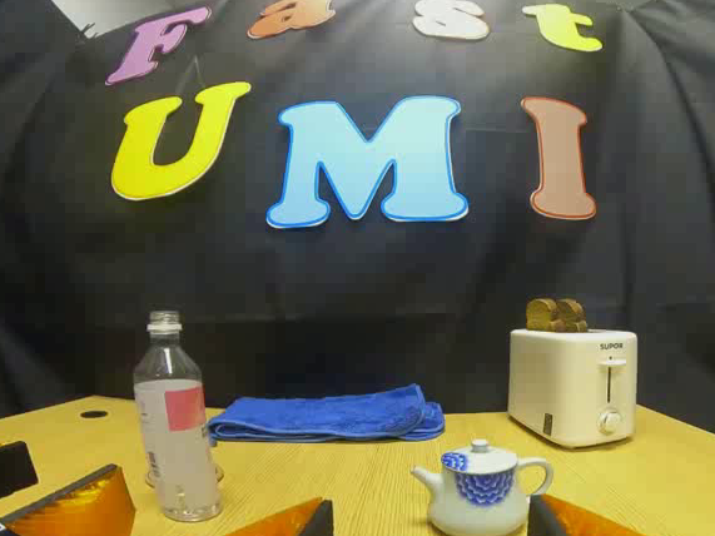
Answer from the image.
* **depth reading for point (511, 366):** 570 mm
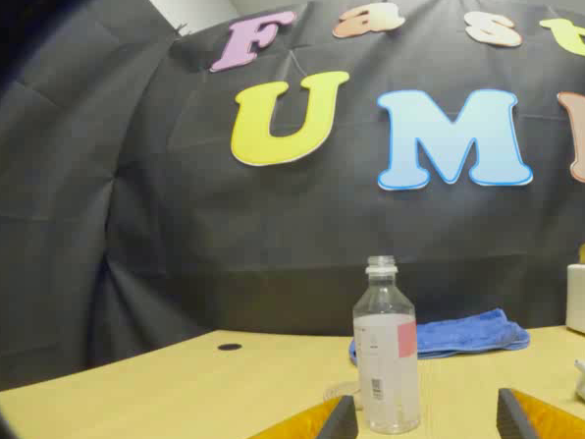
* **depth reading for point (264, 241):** 772 mm
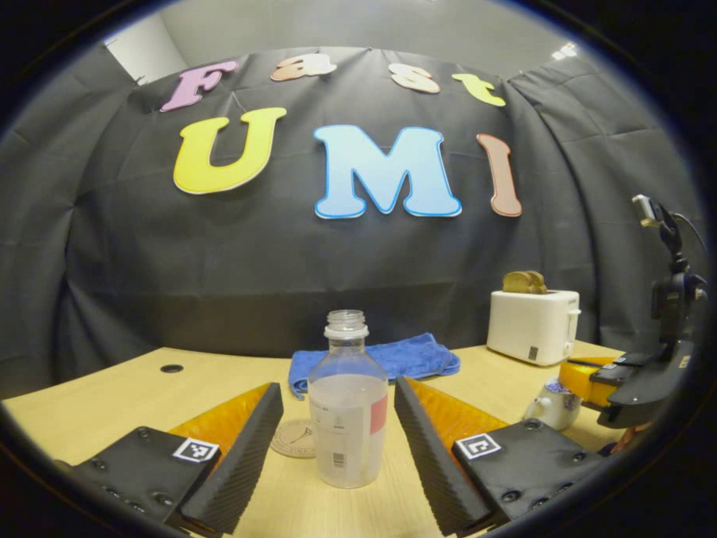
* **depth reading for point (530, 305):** 473 mm
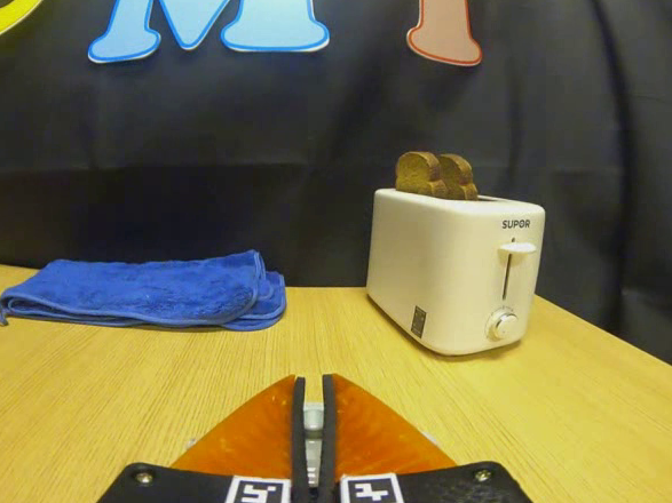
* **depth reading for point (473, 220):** 291 mm
